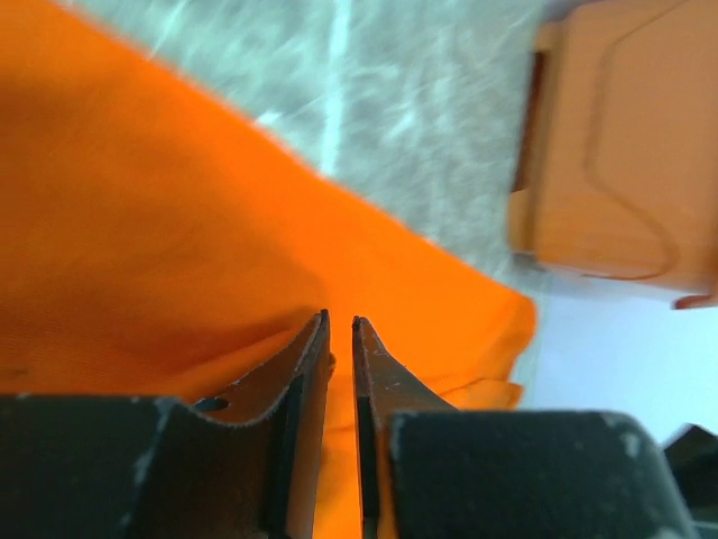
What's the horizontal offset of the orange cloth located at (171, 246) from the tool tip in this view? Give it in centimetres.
left: 3.8
